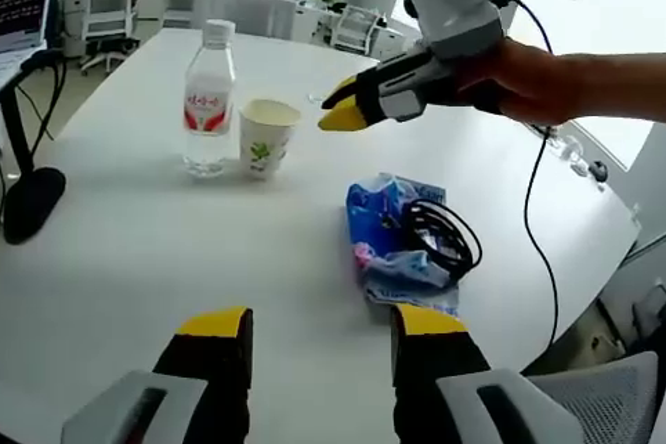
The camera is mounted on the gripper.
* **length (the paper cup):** 94 mm.
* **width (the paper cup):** 52 mm.
